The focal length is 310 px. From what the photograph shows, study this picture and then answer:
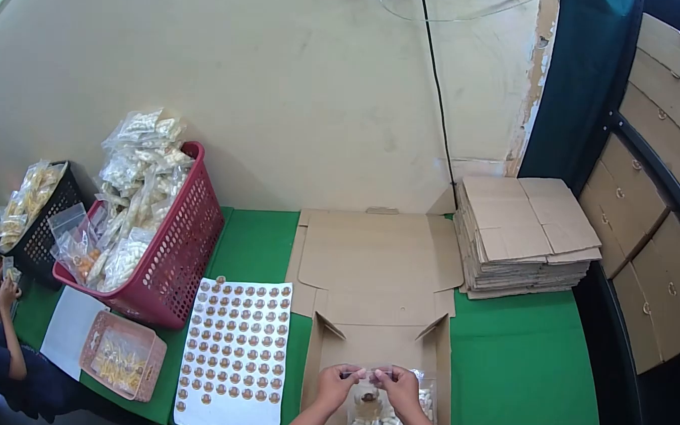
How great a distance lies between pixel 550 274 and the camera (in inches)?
28.36

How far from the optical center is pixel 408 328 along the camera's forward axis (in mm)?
765

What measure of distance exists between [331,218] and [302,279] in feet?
0.820

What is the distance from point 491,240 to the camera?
707 millimetres

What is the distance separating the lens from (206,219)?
90.6 cm

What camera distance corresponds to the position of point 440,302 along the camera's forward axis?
802 mm

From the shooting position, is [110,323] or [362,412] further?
[110,323]

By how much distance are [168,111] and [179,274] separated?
1.638 ft

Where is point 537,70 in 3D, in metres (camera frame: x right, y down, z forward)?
(0.496, -0.360, 0.601)

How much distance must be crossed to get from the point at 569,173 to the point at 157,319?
1270 millimetres

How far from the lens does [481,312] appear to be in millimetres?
761

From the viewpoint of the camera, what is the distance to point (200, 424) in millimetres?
605

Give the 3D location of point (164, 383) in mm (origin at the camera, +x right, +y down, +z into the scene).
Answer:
(-505, 488, 678)

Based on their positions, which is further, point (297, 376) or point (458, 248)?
point (458, 248)

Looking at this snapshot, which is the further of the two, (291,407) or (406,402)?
(291,407)

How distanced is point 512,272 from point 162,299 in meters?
0.929

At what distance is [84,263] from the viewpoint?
69.6 cm

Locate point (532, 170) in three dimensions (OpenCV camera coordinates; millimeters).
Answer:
(597, -130, 819)

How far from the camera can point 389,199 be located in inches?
39.76

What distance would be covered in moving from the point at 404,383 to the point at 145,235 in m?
0.698

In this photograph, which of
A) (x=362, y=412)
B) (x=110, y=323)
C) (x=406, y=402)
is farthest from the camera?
(x=110, y=323)

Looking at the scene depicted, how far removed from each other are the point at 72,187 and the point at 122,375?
900 mm

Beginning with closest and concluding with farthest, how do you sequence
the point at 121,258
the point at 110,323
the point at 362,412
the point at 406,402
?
the point at 406,402 → the point at 362,412 → the point at 121,258 → the point at 110,323
